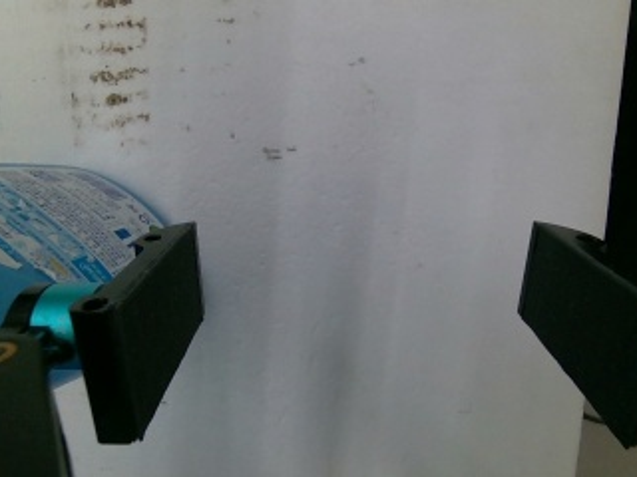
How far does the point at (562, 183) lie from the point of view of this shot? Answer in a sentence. From where the picture was taken, the point at (562, 183) is about 207 millimeters away.
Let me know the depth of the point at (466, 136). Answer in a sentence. The distance between the lens and the point at (466, 136) is 206 millimeters.
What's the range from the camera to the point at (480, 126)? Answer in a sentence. The distance from the camera to the point at (480, 126) is 205 millimeters.
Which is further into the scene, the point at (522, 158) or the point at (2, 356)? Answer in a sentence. As for the point at (522, 158) and the point at (2, 356), the farther away is the point at (522, 158).
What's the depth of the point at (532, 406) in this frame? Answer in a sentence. Measured from the camera, the point at (532, 406) is 225 millimeters away.
